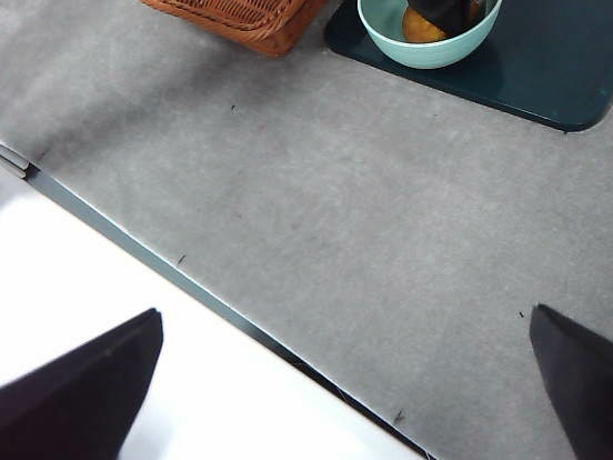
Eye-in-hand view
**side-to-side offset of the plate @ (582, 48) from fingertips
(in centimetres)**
19.5 right

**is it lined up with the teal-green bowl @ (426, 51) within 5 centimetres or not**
No

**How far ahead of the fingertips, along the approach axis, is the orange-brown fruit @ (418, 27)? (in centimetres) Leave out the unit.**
33.8

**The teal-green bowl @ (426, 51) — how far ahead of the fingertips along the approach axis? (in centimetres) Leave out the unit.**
31.0

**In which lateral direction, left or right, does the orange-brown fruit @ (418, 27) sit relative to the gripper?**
right

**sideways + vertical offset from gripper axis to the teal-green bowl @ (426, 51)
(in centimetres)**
6.4 right, then 3.9 up

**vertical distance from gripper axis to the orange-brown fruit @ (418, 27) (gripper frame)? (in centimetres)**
5.7 up

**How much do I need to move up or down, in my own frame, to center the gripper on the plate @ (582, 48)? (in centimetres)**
4.0 up

